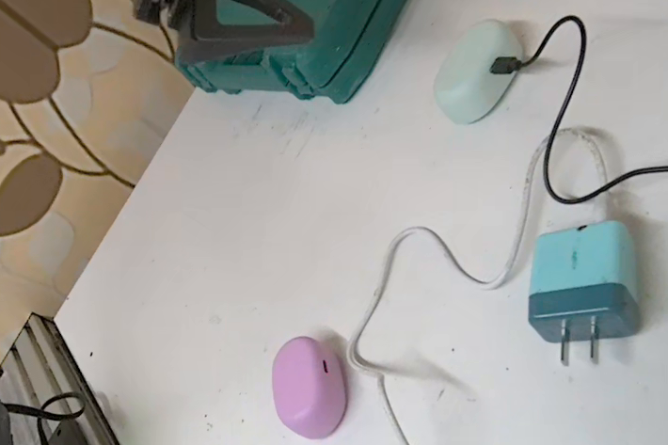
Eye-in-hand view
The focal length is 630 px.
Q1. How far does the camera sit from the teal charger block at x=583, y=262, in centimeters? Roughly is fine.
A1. 28 cm

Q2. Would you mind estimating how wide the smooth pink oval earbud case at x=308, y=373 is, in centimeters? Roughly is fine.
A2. 4 cm

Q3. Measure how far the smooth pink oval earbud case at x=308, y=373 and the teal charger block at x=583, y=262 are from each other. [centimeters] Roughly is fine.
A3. 16 cm

